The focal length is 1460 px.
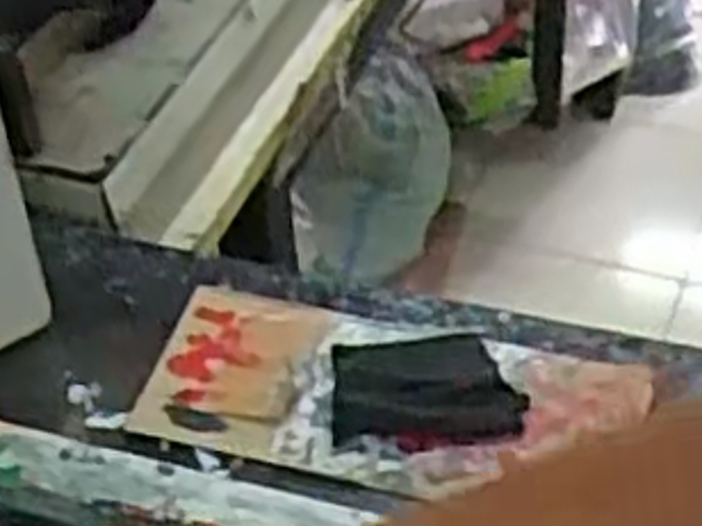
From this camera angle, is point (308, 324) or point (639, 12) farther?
point (639, 12)

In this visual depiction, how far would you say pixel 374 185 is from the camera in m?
1.60

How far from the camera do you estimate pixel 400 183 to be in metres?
1.62

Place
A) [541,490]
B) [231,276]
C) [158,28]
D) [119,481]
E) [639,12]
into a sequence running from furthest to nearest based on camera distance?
[639,12] > [158,28] > [231,276] > [119,481] > [541,490]

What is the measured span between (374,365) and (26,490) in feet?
0.56

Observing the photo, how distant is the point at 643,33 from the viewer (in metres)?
1.91

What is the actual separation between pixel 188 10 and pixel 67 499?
401mm

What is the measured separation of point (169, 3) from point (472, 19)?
2.895 ft

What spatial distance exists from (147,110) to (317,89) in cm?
15.5

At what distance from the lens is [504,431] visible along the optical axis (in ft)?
2.04

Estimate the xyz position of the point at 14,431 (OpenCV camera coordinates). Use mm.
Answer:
(-136, 68, 581)

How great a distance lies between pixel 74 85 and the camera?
2.598 feet

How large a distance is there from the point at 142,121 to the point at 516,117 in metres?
0.97

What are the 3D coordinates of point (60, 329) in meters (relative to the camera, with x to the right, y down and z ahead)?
(-0.135, 0.031, 0.670)

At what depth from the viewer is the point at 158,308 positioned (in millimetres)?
683

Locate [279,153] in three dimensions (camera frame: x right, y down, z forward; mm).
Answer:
(-43, -65, 864)

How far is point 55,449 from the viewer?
574mm

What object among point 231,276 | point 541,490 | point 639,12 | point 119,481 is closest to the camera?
point 541,490

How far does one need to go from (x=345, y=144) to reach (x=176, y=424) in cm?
93.4

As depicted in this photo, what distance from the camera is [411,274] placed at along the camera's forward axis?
1.69m

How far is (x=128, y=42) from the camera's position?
83.3cm

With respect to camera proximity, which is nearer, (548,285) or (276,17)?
(276,17)

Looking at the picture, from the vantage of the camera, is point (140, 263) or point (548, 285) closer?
point (140, 263)
